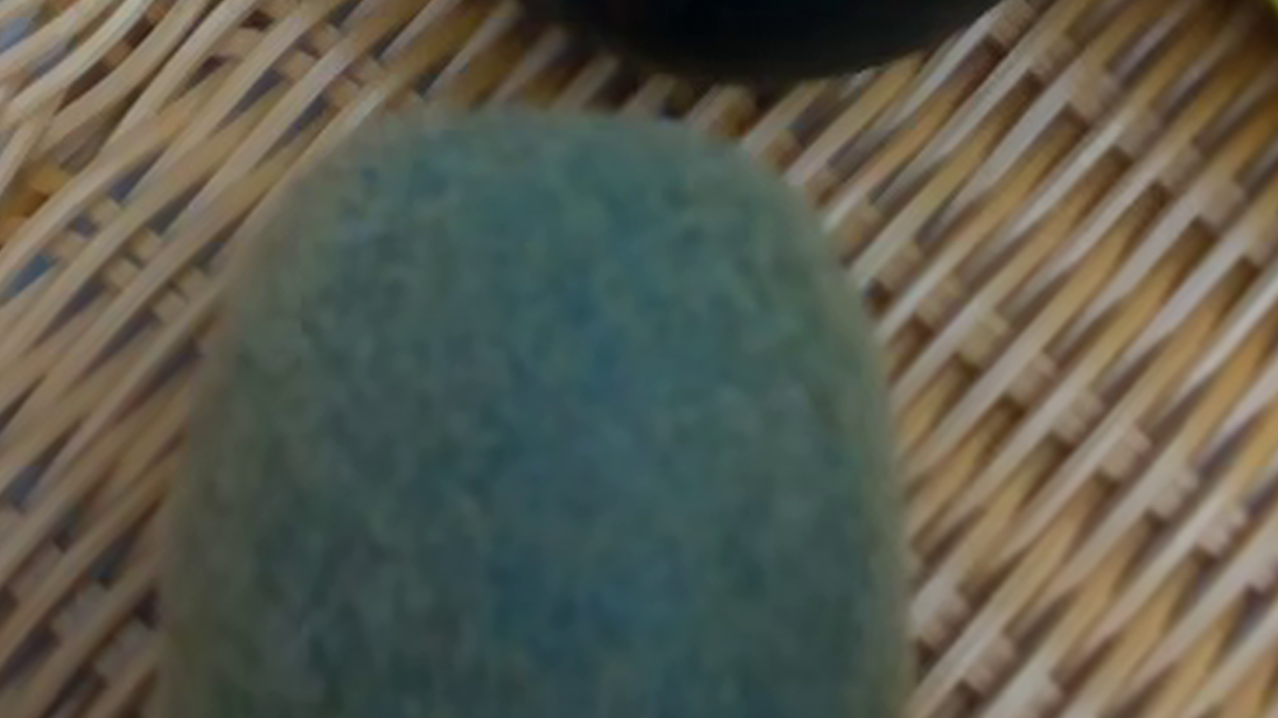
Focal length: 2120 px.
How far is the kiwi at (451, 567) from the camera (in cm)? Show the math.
Physical size ~ 5.0 cm
Edges: (169, 567), (901, 567)
Size in pixels = 901 - 169 = 732 px
Depth = focal length * physical size / size in pixels = 2120 * 5.0 / 732 = 14.5 cm
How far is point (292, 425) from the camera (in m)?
0.141
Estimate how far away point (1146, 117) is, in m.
0.192
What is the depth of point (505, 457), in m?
0.135
